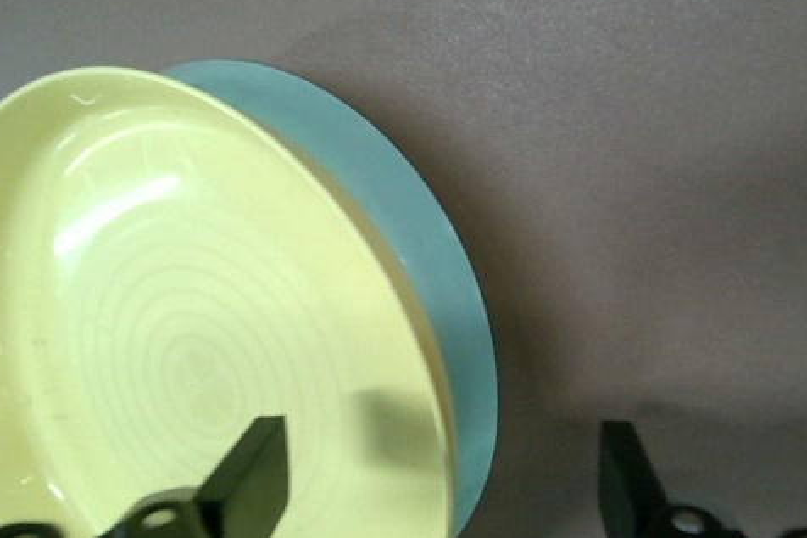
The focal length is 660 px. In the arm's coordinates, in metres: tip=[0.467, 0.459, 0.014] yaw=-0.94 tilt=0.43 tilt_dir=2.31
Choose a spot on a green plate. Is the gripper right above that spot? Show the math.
Green plate: pixel (429, 265)
Spot straight below the gripper: (469, 426)
Gap right in the picture ≈ -0.011 m
Gap up in the picture ≈ 0.043 m
Picture right, in the arm's axes = (cos(yaw), sin(yaw)) = (cos(-0.94), sin(-0.94)) = (0.590, -0.808)
Picture up, in the arm's axes = (-sin(yaw), cos(yaw)) = (0.808, 0.590)
Move = gap right × picture right + gap up × picture up = -0.011 × (0.590, -0.808) + 0.043 × (0.808, 0.590) = (0.028, 0.034) m
Goal = tip + move = (0.467, 0.459) + (0.028, 0.034) = (0.495, 0.493) m
Distance to move = √(0.028² + 0.034²) = 0.044 m
Lined up (within 0.02 m)? 0.044 ≥ 0.02, so no
